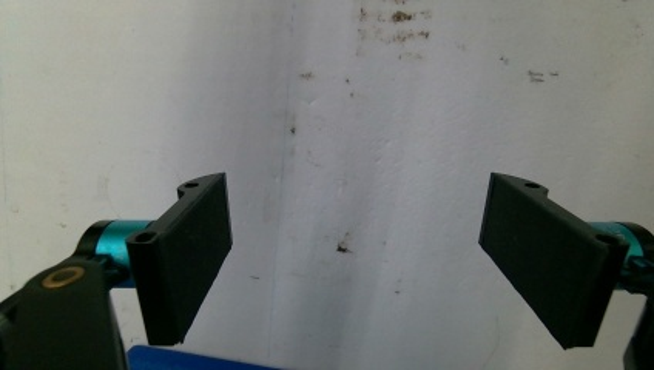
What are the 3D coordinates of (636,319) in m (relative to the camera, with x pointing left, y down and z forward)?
(-0.181, 0.079, 0.195)

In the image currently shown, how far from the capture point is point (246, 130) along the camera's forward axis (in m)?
0.198

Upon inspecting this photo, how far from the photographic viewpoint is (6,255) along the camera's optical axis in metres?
0.220

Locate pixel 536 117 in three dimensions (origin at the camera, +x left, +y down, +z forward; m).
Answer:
(-0.116, -0.037, 0.185)

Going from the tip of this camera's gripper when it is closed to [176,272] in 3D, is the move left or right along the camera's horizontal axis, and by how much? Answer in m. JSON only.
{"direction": "left", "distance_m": 0.043}

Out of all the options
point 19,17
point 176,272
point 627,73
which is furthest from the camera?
point 19,17

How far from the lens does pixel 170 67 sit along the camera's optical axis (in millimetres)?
197

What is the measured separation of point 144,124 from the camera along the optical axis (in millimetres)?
202

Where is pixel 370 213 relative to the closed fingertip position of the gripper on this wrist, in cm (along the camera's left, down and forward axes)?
(-1.6, 0.9, 8.5)

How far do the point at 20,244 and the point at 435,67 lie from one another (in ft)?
0.932

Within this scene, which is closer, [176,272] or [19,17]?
[176,272]

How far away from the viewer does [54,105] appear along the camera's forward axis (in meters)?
0.205

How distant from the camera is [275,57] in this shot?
0.191 m

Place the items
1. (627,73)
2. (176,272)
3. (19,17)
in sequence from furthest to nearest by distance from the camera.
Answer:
(19,17) → (627,73) → (176,272)

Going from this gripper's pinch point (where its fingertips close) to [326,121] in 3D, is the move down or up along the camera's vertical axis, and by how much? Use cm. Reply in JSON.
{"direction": "up", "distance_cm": 4.5}

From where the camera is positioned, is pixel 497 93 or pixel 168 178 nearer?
pixel 497 93

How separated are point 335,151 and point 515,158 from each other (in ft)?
0.336

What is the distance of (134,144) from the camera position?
0.204 metres

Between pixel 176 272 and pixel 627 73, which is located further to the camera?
pixel 627 73

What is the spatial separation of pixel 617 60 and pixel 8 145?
1.187 feet

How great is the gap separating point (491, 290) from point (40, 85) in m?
0.301

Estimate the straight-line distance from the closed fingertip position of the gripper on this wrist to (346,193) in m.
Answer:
0.085

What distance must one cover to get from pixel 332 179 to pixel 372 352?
112 mm

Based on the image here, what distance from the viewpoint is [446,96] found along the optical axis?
187 millimetres

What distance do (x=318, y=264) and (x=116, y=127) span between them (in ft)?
0.491

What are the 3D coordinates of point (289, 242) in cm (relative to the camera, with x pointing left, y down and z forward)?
(2.3, 3.5, 20.5)

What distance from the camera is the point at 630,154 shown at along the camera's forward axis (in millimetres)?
184
